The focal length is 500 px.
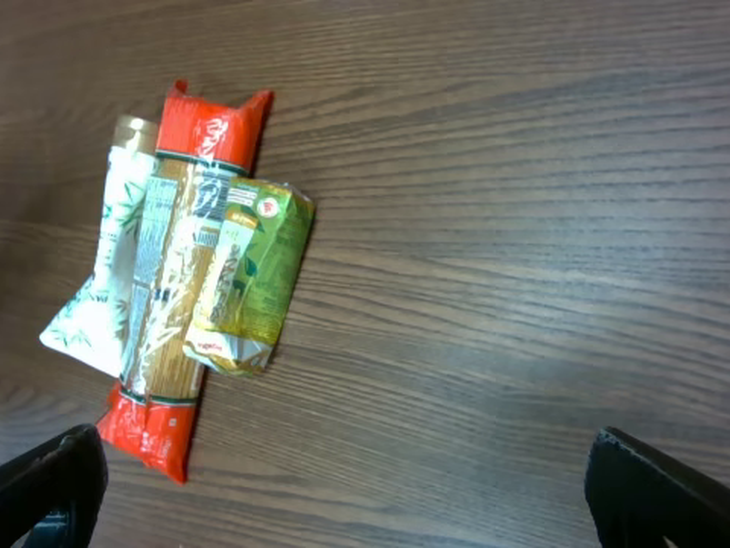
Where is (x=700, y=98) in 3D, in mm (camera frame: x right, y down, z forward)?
(186, -98, 279)

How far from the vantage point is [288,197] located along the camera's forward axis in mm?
332

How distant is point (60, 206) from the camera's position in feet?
1.561

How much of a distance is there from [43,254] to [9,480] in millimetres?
495

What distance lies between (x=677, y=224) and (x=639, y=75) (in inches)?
3.57

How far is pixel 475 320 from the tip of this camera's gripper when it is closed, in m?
0.230

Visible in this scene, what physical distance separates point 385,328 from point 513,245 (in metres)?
0.098

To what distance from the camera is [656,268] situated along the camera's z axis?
0.913 feet

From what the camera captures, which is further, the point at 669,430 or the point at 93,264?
the point at 93,264

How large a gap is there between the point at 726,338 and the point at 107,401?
0.418 metres

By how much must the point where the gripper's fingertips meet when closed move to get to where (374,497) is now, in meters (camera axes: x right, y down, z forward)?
(0.010, 0.112, 0.230)

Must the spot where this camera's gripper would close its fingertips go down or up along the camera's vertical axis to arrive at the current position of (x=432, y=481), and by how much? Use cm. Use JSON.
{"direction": "down", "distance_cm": 9.6}

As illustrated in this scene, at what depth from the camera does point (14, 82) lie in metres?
0.528

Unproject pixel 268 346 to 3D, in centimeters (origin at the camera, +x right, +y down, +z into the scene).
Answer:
(-7.0, 5.2, 35.4)

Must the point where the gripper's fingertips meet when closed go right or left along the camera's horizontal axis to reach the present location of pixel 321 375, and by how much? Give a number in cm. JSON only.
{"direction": "left", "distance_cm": 2.7}

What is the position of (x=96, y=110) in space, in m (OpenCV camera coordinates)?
(-0.263, -0.160, 0.469)

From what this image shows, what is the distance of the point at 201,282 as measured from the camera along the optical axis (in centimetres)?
35.7

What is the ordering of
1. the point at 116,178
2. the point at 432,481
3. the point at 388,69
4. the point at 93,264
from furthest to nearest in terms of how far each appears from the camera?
1. the point at 93,264
2. the point at 116,178
3. the point at 388,69
4. the point at 432,481

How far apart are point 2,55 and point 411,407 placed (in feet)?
1.972

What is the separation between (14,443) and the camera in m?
0.468

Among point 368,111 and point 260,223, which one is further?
point 368,111

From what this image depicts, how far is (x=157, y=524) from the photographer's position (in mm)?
391

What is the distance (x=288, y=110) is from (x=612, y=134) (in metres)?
0.229

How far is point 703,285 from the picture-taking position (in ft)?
0.883

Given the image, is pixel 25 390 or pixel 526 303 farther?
pixel 25 390

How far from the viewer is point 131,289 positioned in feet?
1.300

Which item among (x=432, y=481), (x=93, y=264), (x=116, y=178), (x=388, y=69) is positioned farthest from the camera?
(x=93, y=264)
